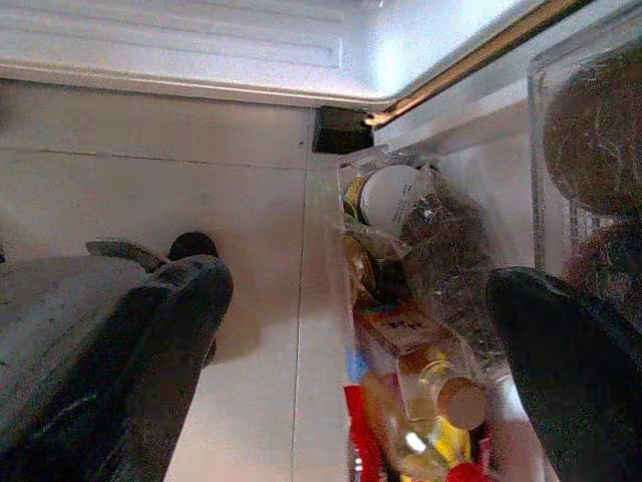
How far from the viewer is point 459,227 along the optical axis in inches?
15.67

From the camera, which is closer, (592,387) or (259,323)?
(592,387)

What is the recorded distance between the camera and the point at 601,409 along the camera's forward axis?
6.6 cm

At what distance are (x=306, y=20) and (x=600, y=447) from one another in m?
0.559

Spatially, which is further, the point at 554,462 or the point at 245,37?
the point at 245,37

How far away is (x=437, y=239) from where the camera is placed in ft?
1.344

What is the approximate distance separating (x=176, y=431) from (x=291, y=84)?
1.697 feet

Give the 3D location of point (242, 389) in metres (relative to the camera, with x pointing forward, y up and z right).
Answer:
(0.644, -0.240, -0.127)

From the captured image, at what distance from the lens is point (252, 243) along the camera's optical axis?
633 mm

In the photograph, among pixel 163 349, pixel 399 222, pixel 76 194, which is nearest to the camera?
pixel 163 349

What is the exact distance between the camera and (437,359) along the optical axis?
1.139ft

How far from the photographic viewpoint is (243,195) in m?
0.626

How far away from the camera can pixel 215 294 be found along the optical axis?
0.094 meters

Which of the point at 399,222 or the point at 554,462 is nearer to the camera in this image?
the point at 554,462

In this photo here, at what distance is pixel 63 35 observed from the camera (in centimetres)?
47.3

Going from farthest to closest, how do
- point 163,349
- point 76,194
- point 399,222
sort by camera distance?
point 76,194 → point 399,222 → point 163,349

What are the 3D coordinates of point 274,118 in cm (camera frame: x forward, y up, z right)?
(62.3, 18.2, -7.3)

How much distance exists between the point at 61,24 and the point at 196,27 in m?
0.151

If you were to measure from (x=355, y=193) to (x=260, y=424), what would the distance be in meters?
0.413

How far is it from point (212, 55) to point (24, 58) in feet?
0.696

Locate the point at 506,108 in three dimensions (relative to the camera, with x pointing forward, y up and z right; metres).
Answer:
(0.307, 0.098, 0.140)

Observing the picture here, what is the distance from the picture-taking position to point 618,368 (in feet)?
0.204

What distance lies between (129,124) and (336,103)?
0.299 meters
